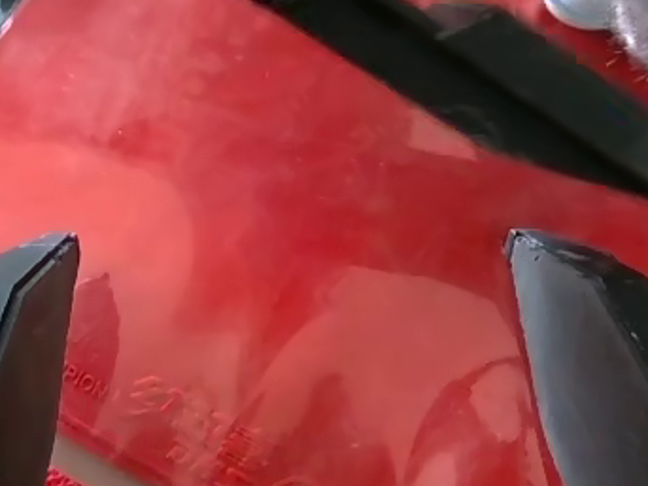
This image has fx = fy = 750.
- Checking: how far is pixel <138, 261> from my camera right now?
- Roughly 14.3 centimetres.
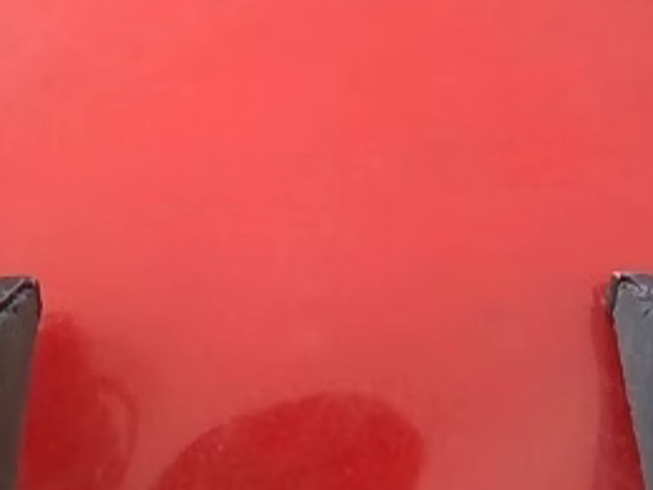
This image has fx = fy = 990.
- Checking: how far is pixel <320, 270> from my camera right now?
- Roughly 13.3 centimetres.
